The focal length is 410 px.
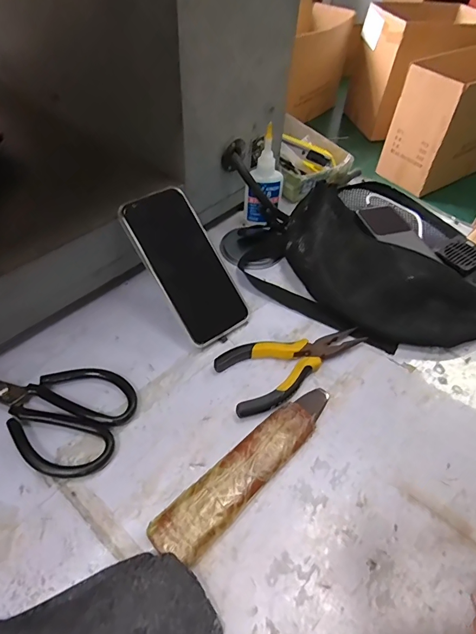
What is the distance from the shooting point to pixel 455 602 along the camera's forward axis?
0.942 feet

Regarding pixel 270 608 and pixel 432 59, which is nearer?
pixel 270 608

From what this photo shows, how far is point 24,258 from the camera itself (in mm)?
370

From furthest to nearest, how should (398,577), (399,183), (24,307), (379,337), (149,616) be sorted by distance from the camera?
(399,183) > (379,337) > (24,307) > (398,577) > (149,616)

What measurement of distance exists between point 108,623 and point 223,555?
0.085m

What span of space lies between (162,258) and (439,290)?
300 mm

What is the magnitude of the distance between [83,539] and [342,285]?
0.336m

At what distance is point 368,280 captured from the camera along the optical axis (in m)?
0.450

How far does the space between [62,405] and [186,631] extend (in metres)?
0.201

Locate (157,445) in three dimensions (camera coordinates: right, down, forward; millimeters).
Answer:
(-70, 111, 353)

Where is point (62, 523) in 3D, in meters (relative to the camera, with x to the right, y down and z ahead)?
(-0.133, 0.156, 0.308)

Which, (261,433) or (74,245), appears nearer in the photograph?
(261,433)

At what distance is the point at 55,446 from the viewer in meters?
0.348

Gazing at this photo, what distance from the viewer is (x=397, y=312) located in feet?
1.457

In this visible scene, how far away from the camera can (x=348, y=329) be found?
44.4cm

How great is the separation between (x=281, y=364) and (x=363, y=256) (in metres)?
0.156

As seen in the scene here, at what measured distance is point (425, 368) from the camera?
0.413 m

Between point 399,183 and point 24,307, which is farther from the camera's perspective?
point 399,183

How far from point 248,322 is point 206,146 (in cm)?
20.2

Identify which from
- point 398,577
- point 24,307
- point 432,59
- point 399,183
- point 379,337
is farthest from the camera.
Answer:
point 399,183

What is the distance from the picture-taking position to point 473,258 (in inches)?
18.10

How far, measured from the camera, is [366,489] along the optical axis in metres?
0.338

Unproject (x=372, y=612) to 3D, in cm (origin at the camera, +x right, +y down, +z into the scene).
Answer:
(9.3, 20.4, 28.2)
